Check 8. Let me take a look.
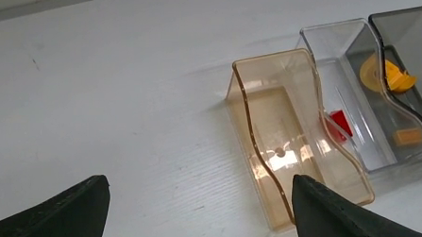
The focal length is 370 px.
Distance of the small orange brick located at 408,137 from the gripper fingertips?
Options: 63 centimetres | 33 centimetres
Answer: 33 centimetres
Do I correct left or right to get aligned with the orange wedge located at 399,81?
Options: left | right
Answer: right
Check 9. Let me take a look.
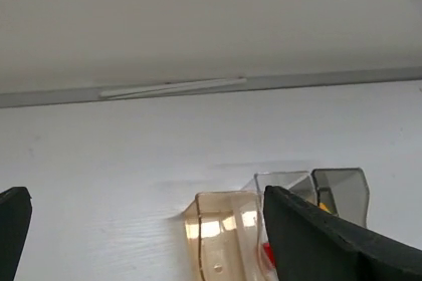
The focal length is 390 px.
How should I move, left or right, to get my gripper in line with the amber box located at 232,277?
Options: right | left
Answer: right
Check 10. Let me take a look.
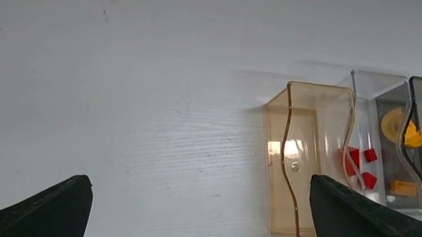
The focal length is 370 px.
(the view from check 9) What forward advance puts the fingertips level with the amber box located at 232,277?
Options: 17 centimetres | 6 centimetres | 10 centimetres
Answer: 10 centimetres
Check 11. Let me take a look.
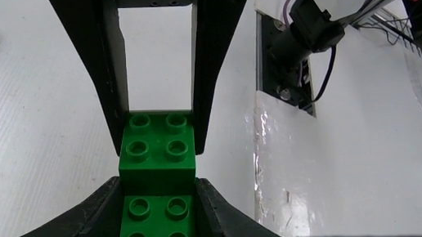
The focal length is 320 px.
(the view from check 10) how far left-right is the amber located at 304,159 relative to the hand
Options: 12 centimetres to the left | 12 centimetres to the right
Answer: 12 centimetres to the right
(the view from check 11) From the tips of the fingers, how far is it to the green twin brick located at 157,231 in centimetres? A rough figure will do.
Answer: 3 centimetres
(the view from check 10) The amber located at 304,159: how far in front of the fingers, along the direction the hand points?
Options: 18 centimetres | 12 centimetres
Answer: 18 centimetres
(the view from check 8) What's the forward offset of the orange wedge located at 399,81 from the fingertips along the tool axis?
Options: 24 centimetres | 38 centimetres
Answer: 24 centimetres
